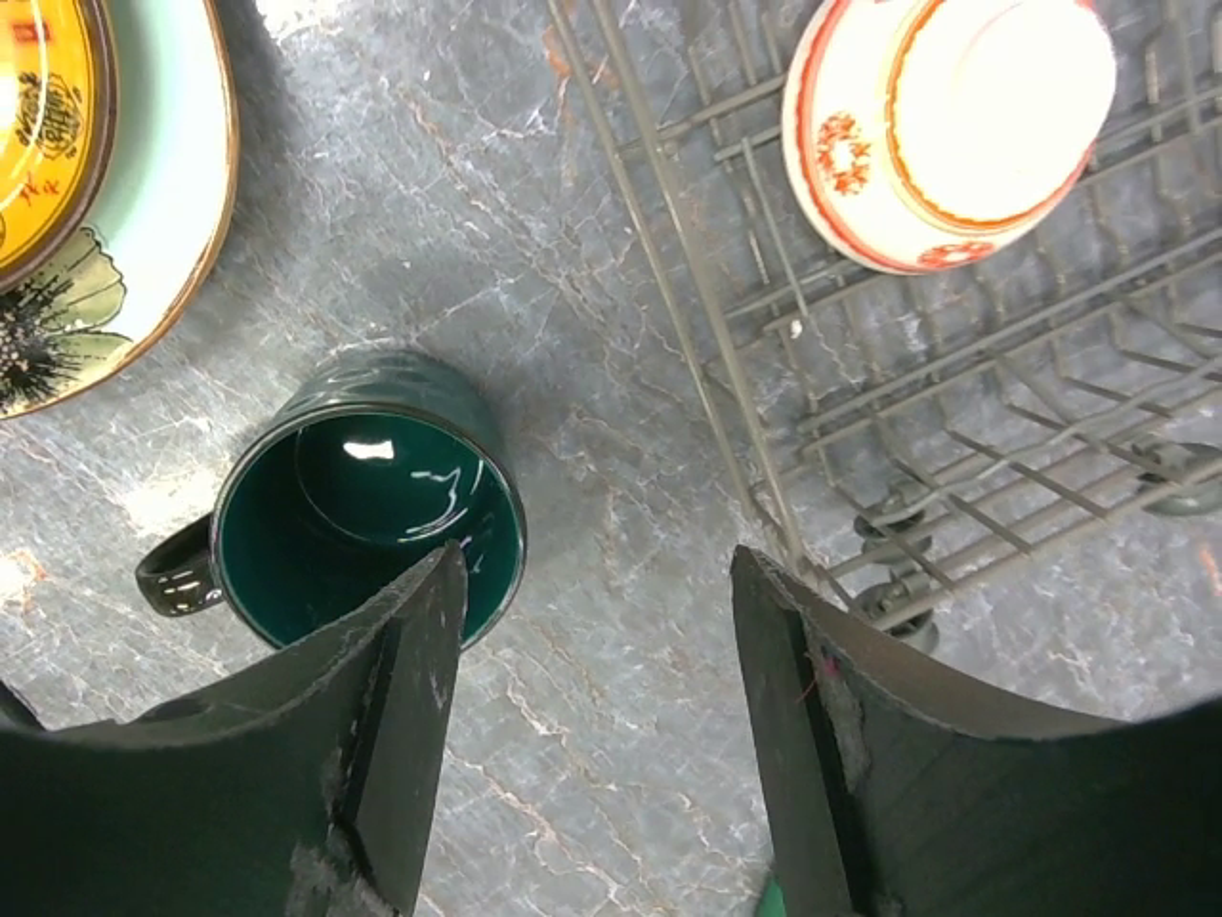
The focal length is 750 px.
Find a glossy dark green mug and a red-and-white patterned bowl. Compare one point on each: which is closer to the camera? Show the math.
Glossy dark green mug: at (379, 467), depth: about 28.9 cm
Red-and-white patterned bowl: at (944, 119), depth: about 22.7 cm
Depths: 22.7 < 28.9
Answer: red-and-white patterned bowl
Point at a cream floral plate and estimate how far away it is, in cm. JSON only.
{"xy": [111, 291], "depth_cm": 23.1}
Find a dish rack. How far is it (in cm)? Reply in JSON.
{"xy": [923, 430], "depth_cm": 33.7}
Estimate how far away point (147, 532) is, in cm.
28.7
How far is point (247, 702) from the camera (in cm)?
7.6
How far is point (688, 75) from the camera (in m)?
0.266
